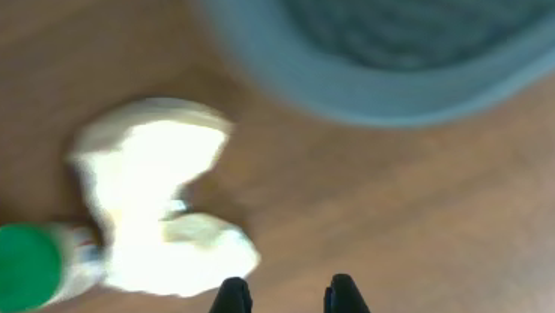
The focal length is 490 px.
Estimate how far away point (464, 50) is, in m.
0.423
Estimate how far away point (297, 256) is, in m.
0.427
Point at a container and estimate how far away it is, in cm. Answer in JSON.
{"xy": [35, 264], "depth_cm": 36.2}
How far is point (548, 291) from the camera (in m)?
0.402
